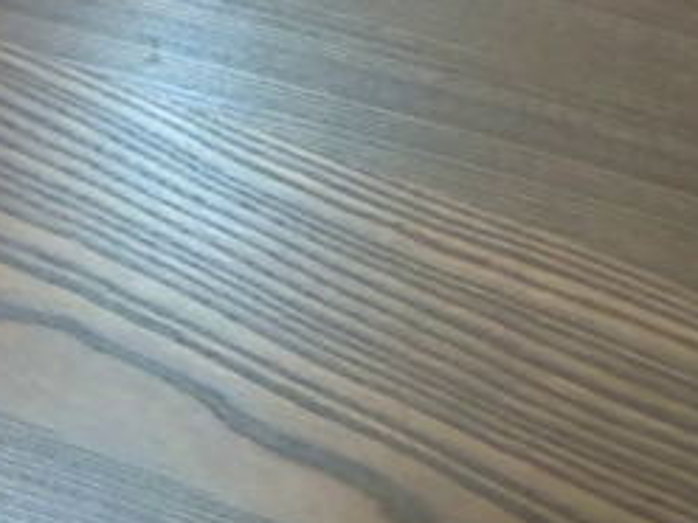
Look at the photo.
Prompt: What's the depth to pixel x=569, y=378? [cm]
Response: Maybe 36.6 centimetres.

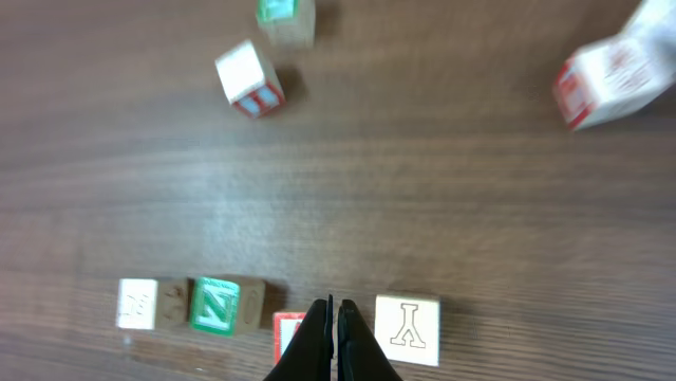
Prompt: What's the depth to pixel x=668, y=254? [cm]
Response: Maybe 16.2 centimetres.

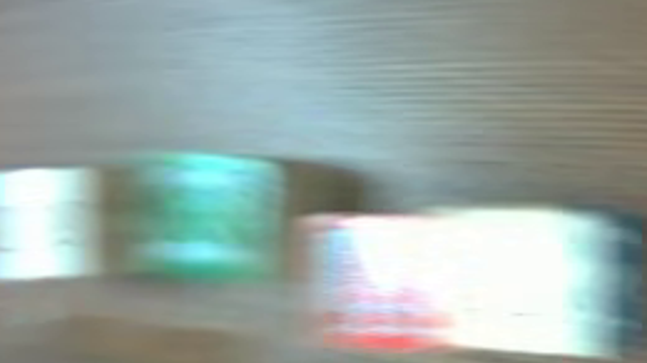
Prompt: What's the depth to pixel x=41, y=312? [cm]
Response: Maybe 27.5 centimetres.

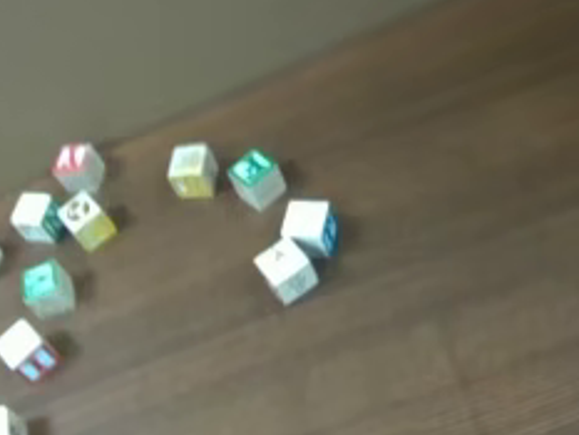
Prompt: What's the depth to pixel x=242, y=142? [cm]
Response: Maybe 68.1 centimetres.

